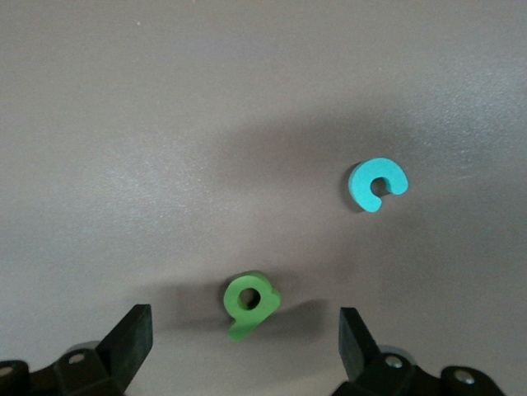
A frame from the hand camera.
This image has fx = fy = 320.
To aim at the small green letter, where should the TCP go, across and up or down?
right by 2 millimetres; up by 6 millimetres
